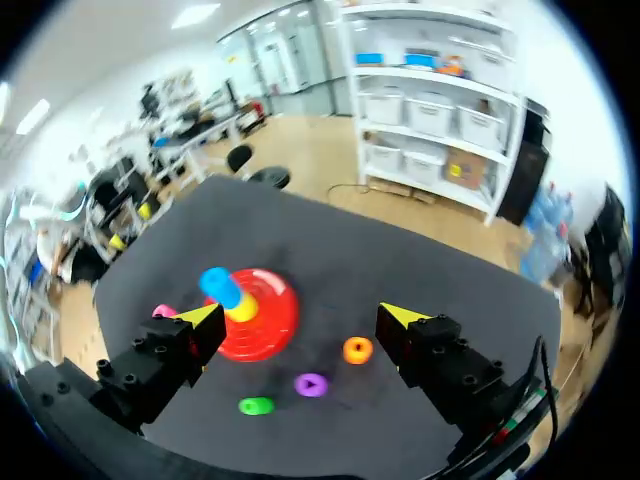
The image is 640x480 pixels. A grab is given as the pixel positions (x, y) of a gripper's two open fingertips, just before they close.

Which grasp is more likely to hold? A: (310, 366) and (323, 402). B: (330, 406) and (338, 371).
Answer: A

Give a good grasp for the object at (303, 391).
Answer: [[309, 402], [318, 368]]

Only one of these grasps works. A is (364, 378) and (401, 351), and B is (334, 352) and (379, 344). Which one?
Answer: B

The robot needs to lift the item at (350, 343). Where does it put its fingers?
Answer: [[338, 350], [377, 353]]

